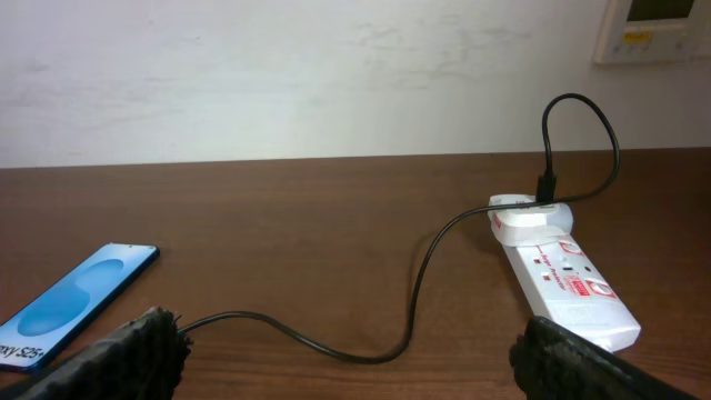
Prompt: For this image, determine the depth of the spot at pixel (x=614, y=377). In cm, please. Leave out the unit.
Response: 6

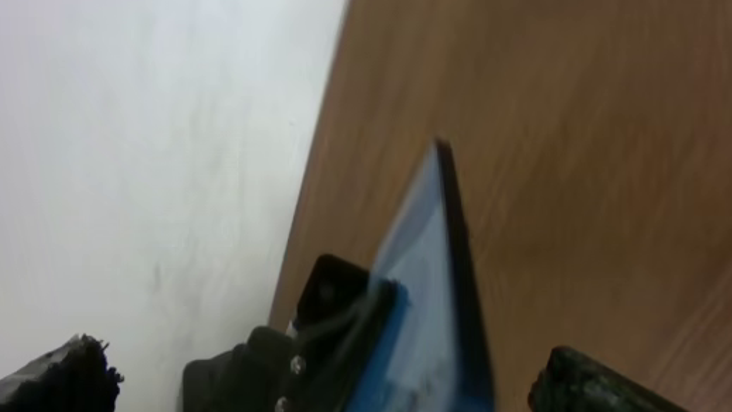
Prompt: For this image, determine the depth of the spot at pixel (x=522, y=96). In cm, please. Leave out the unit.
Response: 35

